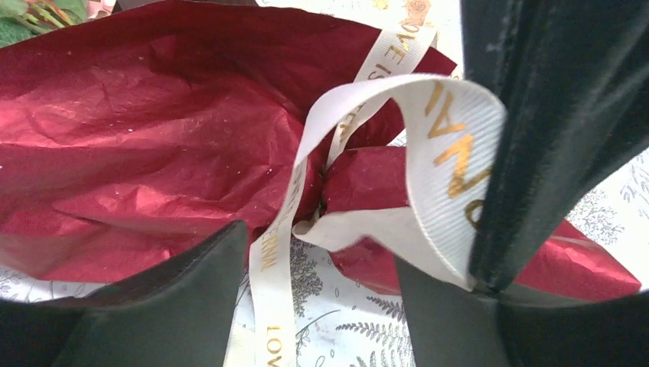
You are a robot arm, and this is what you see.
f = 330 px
From the lens, the surface at x=58, y=219 is about 138 mm away.
The camera is separated from the cream ribbon near x=432, y=130 by 66 mm.
From the camera's viewpoint, the closer of the surface at x=190, y=311 and the surface at x=225, y=119 is the surface at x=190, y=311.
By my estimate, the surface at x=435, y=306 is 100 mm from the camera.
